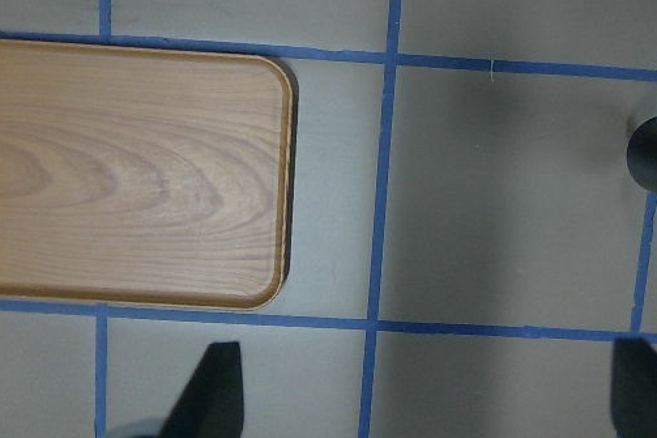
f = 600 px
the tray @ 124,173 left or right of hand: Left.
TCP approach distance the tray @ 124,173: 14.3 inches.
